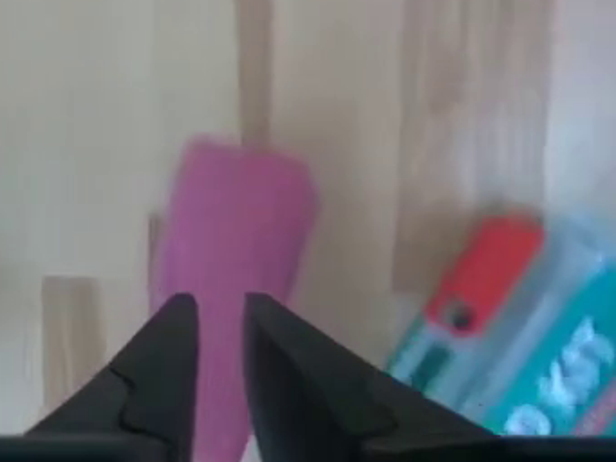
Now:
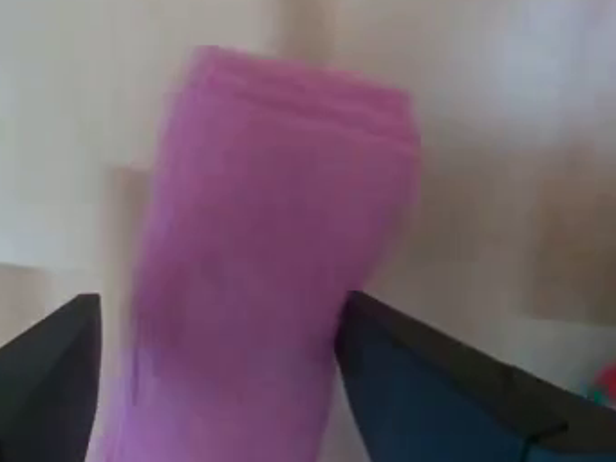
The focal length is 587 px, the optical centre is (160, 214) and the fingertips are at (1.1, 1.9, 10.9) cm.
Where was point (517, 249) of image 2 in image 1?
[380, 253]
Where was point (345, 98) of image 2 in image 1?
[275, 168]
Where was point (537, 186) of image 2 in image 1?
[386, 216]
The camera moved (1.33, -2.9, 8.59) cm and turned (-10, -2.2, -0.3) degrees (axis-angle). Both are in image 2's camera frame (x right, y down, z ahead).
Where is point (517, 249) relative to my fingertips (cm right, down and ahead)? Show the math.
In image 1: (380, 253)
Lens distortion: small
With the camera's turn undone = (380, 253) rotated by (10, 2.2, 0.3) degrees = (407, 151)
Parallax in x = 407 - 517 = -110 px
Pixels from centre = 407 - 160 = 247 px
Depth = (focal length * move right - pixels from centre * move ahead) / parallax = (587 * 1.33 - 247 * 8.59) / (-110) = (780.71 - 2121.73) / (-110) = -1341.02 / (-110) = 12.2 cm
Right of the camera = (x - centre x) * depth / focal length = (517 - 160) * 12.2 / 587 = 7.4 cm
Down from the camera = (y - centre y) * depth / focal length = (249 - 214) * 12.2 / 587 = 0.7 cm
Offset = (right, down, depth) - fingertips = (7.4, 0.7, 12.2) - (1.1, 1.9, 10.9) = (6.3, -1.2, 1.3) cm
Between the fingers? no
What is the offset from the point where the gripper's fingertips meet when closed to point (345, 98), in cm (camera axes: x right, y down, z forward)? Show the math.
In image 1: (275, 168)
Lens distortion: small
With the camera's turn undone = (275, 168) rotated by (10, 2.2, 0.3) degrees = (303, 62)
Parallax in x = 303 - 345 = -42 px
Pixels from centre = 303 - 160 = 143 px
Depth = (focal length * move right - pixels from centre * move ahead) / parallax = (587 * 1.33 - 143 * 8.59) / (-42) = (780.71 - 1228.37) / (-42) = -447.66 / (-42) = 10.7 cm
Right of the camera = (x - centre x) * depth / focal length = (345 - 160) * 10.7 / 587 = 3.4 cm
Down from the camera = (y - centre y) * depth / focal length = (98 - 214) * 10.7 / 587 = -2.1 cm
Offset = (right, down, depth) - fingertips = (3.4, -2.1, 10.7) - (1.1, 1.9, 10.9) = (2.3, -4.0, -0.2) cm
Between the fingers? no
